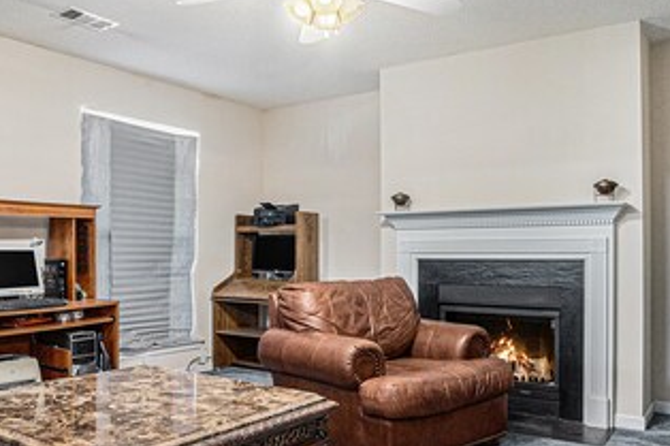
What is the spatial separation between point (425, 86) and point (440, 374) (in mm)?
2443

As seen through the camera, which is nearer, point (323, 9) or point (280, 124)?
point (323, 9)

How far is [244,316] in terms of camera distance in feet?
19.8

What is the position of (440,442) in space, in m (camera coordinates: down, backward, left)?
(1.13, -3.27, -0.54)

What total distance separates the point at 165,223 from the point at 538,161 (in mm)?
3071

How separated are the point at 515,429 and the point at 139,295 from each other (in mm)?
3114

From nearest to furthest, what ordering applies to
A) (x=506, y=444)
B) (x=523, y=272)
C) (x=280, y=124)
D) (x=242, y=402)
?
(x=242, y=402)
(x=506, y=444)
(x=523, y=272)
(x=280, y=124)

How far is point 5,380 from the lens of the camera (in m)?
3.87

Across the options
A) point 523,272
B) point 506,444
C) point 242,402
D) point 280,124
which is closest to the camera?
point 242,402

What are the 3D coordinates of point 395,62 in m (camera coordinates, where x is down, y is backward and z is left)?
(-1.21, -4.97, -0.45)

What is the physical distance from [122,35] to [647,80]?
3.53 metres

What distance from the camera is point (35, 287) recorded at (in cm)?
416

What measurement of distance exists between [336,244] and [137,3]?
292cm

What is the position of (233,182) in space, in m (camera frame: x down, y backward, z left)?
(-0.38, -6.18, 0.99)

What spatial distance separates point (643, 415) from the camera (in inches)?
161

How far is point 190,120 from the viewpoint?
18.8ft

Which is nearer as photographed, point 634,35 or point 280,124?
point 634,35

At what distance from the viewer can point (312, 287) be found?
3.75 metres

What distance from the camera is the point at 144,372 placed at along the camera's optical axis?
2.90 metres

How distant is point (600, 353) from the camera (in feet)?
13.5

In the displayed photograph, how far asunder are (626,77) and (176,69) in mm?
3231

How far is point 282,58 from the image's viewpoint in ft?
15.7

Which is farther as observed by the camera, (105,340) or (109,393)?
(105,340)
